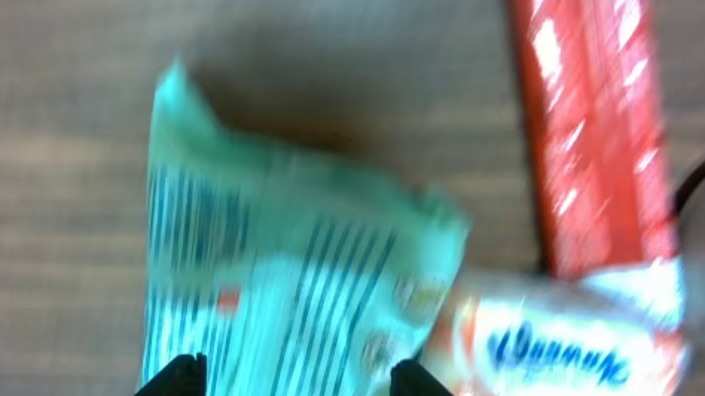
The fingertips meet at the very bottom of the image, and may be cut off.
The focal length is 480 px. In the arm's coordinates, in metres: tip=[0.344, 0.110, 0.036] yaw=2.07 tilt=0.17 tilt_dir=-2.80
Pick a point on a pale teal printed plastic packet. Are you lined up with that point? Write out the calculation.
Pale teal printed plastic packet: pixel (302, 258)
Going straight down, the gripper lands at: (298, 333)
Gap right in the image ≈ 0.001 m
Gap up in the image ≈ 0.019 m
Image right, in the arm's axes = (cos(yaw), sin(yaw)) = (cos(2.07), sin(2.07)) = (-0.479, 0.878)
Image up, in the arm's axes = (-sin(yaw), cos(yaw)) = (-0.878, -0.479)
Move = gap right × image right + gap up × image up = 0.001 × (-0.479, 0.878) + 0.019 × (-0.878, -0.479) = (-0.017, -0.008) m
Target = tip + move = (0.344, 0.110) + (-0.017, -0.008) = (0.327, 0.102) m
Distance to move = √((-0.017)² + (-0.008)²) = 0.019 m
Lined up (within 0.02 m)? 0.019 < 0.02, so yes
